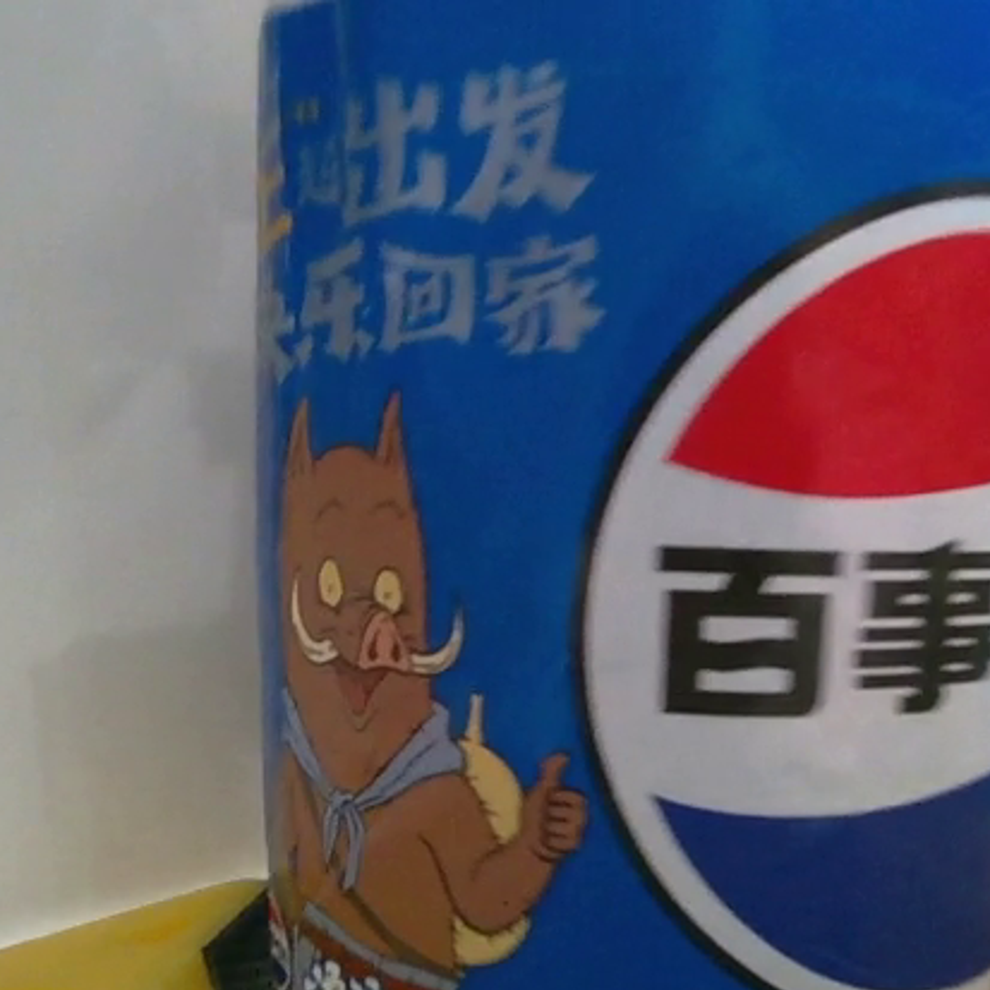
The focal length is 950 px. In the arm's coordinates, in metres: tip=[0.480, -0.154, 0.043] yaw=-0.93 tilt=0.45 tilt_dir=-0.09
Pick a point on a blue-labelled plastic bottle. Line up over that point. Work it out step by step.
Blue-labelled plastic bottle: pixel (681, 602)
Going straight down, the gripper lands at: (650, 924)
Gap right in the picture ≈ -0.007 m (as if seen from straight overhead; perspective puts the point's pixel right of the landing spot)
Gap up in the picture ≈ 0.037 m
Picture right, in the arm's axes = (cos(yaw), sin(yaw)) = (cos(-0.93), sin(-0.93)) = (0.598, -0.802)
Picture up, in the arm's axes = (-sin(yaw), cos(yaw)) = (0.802, 0.598)
Move = gap right × picture right + gap up × picture up = -0.007 × (0.598, -0.802) + 0.037 × (0.802, 0.598) = (0.025, 0.028) m
Target = tip + move = (0.480, -0.154) + (0.025, 0.028) = (0.505, -0.126) m
Length of the move = √(0.025² + 0.028²) = 0.038 m
Lined up to begin with (within 0.02 m)? 0.038 ≥ 0.02, so no
